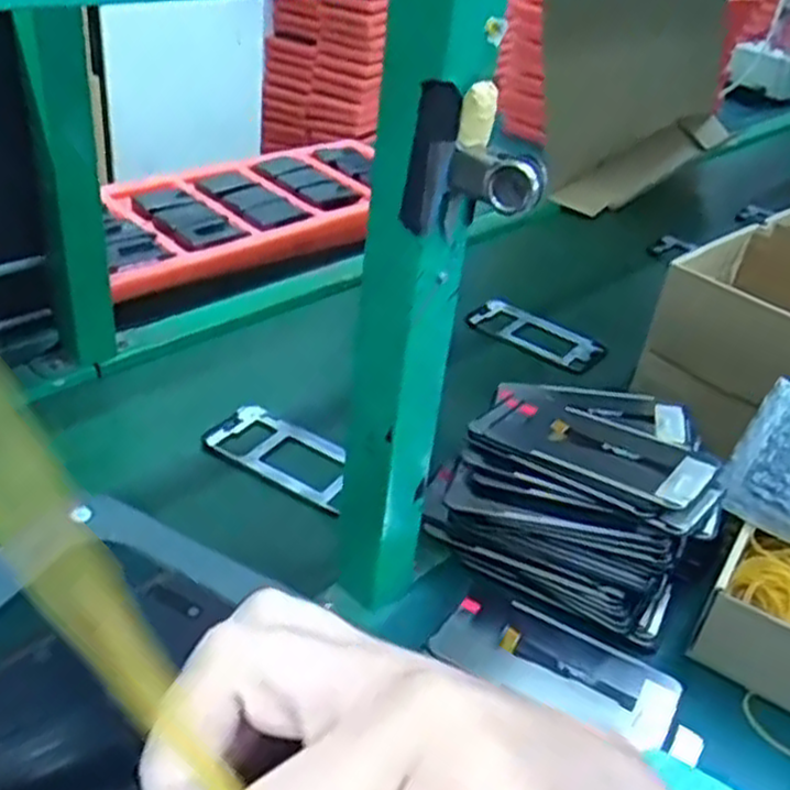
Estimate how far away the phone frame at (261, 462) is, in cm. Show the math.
Edge pixels: (215, 426), (342, 490)
Real size ≈ 12.7 cm
Size in pixels = sqrt((342 - 215)^2 + (490 - 426)^2) = 142 px
Focal length ≈ 830 px
Depth = focal length * real size / size in pixels = 830 * 12.7 / 142 = 74.2 cm
